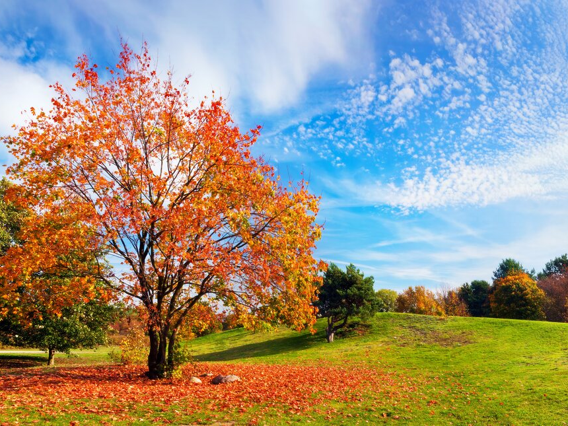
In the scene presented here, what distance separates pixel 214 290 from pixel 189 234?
3.90 meters

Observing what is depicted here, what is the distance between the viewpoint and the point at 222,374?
23.3 meters

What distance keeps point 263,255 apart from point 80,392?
963cm

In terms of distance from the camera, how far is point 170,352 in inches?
809

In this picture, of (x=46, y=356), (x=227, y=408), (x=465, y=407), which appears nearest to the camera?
(x=227, y=408)

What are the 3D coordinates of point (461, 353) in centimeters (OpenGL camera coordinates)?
(1676, -1325, -3479)

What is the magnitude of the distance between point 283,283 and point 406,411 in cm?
786

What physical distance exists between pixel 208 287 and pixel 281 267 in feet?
14.8

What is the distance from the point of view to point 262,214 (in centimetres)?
1913

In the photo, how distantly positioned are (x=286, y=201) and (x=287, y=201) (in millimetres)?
33

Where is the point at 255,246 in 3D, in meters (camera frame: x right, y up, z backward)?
(-1.39, -1.63, -17.95)

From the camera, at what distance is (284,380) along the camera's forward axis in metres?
22.4

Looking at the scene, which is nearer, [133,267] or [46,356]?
[133,267]

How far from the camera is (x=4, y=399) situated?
13.5 metres

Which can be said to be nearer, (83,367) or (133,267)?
(133,267)

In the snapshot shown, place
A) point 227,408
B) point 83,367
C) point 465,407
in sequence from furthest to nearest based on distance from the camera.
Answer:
point 83,367, point 465,407, point 227,408

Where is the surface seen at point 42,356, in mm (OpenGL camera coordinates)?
(-30994, -18406, -47812)

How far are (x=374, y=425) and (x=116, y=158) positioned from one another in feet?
54.8

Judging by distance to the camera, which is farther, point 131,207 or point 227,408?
point 131,207

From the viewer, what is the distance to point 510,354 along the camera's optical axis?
104ft

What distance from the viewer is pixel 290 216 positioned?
18326 millimetres

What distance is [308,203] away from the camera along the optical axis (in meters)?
18.8

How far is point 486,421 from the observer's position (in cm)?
1535
